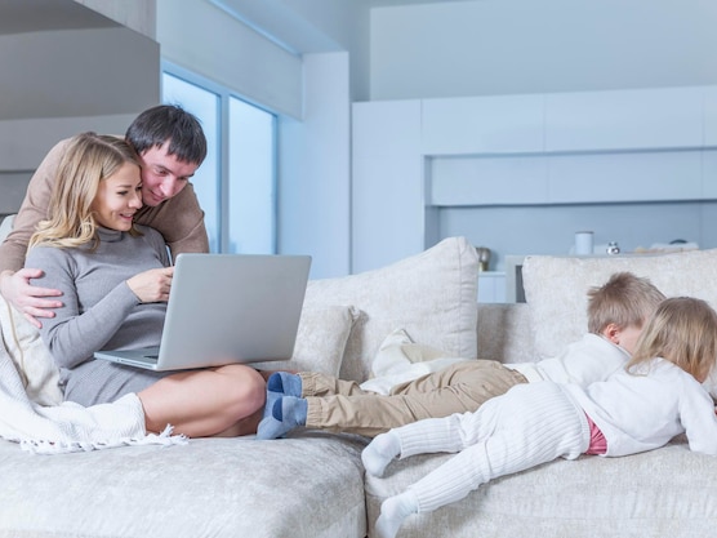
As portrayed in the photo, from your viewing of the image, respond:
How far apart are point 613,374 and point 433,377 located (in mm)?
425

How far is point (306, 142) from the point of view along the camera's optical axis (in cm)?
704

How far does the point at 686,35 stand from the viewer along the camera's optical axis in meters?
6.96

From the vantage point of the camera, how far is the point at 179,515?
1.67 meters

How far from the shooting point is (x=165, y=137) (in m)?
2.37

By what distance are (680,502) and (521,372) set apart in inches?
21.3

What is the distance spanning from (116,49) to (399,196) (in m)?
3.12

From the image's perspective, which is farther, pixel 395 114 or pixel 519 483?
pixel 395 114

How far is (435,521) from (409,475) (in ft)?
0.35

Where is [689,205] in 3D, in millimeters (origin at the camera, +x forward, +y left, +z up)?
(6860, -2304, 440)

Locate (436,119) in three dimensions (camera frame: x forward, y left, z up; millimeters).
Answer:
(6800, -539, 1033)

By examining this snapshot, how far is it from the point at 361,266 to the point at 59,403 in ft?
15.9

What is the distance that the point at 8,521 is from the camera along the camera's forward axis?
1734 mm

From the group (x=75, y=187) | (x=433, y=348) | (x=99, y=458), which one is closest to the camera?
(x=99, y=458)

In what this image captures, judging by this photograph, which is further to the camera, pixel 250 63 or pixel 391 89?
pixel 391 89

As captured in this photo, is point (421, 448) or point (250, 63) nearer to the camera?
point (421, 448)

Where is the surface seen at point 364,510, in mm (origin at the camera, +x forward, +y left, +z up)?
(2055, -12, -503)

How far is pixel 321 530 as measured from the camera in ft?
5.84

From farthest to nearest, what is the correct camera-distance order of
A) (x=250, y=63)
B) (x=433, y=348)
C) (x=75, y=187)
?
(x=250, y=63) > (x=433, y=348) > (x=75, y=187)

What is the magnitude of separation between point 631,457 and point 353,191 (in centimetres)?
515

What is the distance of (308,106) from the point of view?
23.2ft

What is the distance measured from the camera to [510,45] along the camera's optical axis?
23.7 ft

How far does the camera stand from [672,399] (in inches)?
81.7
